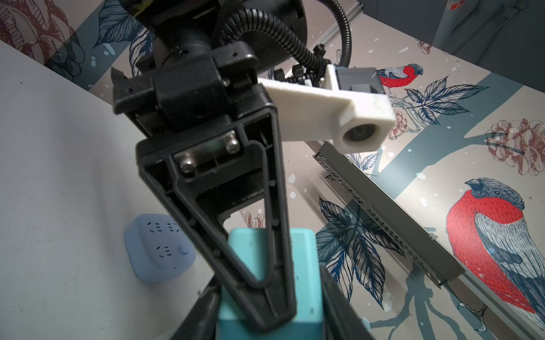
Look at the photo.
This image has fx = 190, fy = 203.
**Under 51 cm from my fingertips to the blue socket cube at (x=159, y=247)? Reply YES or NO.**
YES

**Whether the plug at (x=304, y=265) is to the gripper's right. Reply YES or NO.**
YES

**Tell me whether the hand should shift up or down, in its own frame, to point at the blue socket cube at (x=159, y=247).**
down

